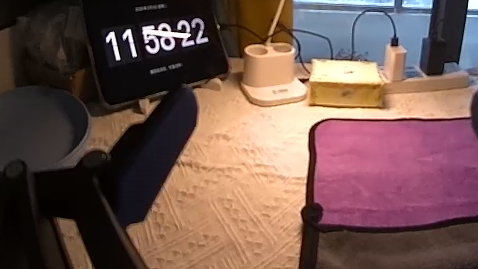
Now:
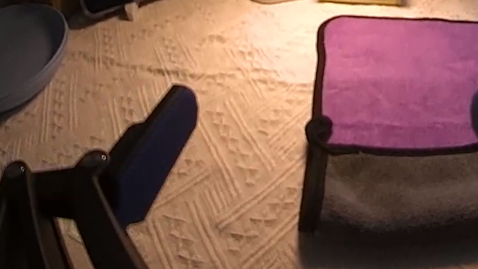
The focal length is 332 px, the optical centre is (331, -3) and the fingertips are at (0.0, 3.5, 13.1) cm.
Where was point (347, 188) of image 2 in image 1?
[334, 256]
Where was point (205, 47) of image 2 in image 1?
[213, 144]
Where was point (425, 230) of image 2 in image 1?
out of view
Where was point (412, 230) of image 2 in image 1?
out of view
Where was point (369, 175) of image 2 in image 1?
[351, 247]
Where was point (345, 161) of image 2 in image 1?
[332, 237]
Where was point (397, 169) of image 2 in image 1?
[373, 242]
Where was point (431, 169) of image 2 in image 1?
[401, 242]
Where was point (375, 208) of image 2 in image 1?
out of view
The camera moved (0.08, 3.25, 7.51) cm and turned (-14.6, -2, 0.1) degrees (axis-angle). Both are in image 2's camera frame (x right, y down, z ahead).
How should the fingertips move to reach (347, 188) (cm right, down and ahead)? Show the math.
In image 1: (334, 256)
Lens distortion: too large to triangulate
Depth ≈ 19.4 cm
Right of the camera ≈ 1.1 cm
Down from the camera ≈ 12.7 cm
Offset = (right, down, depth) − fingertips = (1.1, 12.7, 19.4) − (0.0, 3.5, 13.1) = (1.1, 9.2, 6.3) cm
Is that point where the fingertips would close? no
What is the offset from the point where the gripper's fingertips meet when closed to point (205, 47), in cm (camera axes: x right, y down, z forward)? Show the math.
In image 1: (213, 144)
Lens distortion: too large to triangulate
Depth ≈ 34.8 cm
Right of the camera ≈ -13.9 cm
Down from the camera ≈ 5.5 cm
Offset = (right, down, depth) − fingertips = (-13.9, 5.5, 34.8) − (0.0, 3.5, 13.1) = (-13.9, 2.0, 21.7) cm
Is that point where the fingertips would close? no
